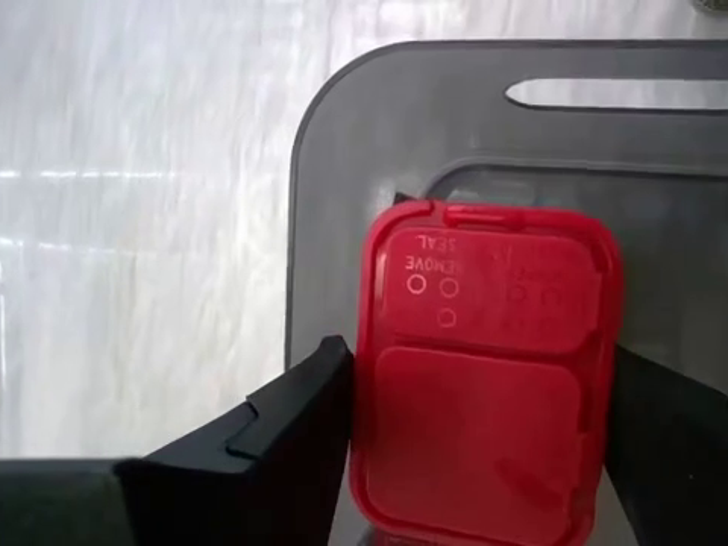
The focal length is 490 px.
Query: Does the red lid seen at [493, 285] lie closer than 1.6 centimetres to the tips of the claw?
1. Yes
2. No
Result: 2
